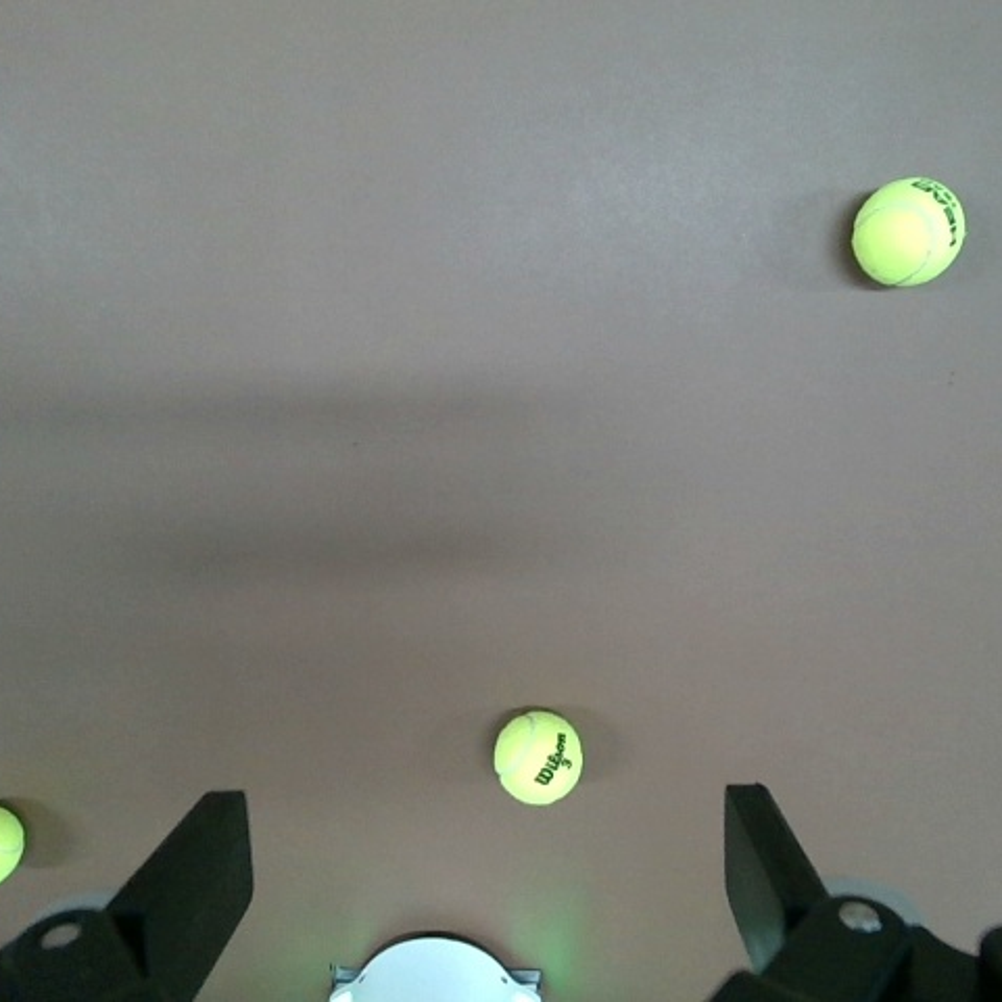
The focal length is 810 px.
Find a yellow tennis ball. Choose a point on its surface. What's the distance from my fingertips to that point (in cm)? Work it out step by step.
Where the fingertips would meet: pixel (488, 798), depth ~ 16.4 cm
Yellow tennis ball: pixel (909, 228), depth ~ 49.8 cm
Ahead = object depth - fingertip depth = 49.8 - 16.4 = 33.4 cm
Right of the fingertips ~ 23.9 cm
Down from the fingertips ~ -23.1 cm
Straight-line distance = sqrt(ahead**2 + right**2 + down**2) = sqrt(33.4**2 + 23.9**2 + (-23.1)**2) = 47.1 cm
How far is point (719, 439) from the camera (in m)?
0.591
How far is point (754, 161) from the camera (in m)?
0.539
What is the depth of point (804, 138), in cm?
53.5
